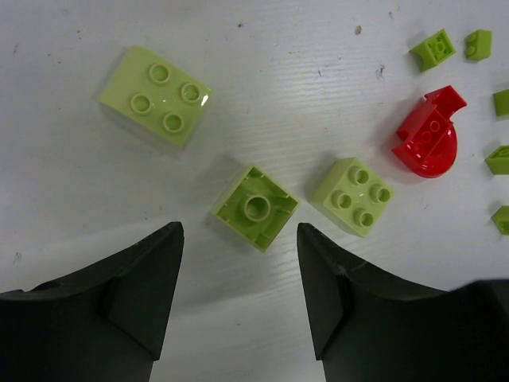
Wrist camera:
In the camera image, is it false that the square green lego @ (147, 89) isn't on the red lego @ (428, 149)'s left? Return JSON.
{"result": "yes"}
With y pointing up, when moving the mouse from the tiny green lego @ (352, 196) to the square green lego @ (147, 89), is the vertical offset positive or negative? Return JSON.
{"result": "positive"}
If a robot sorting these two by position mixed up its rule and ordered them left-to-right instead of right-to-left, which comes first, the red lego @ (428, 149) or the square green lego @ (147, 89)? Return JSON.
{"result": "the square green lego"}
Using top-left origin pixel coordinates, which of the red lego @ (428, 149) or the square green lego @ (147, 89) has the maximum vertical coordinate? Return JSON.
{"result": "the red lego"}
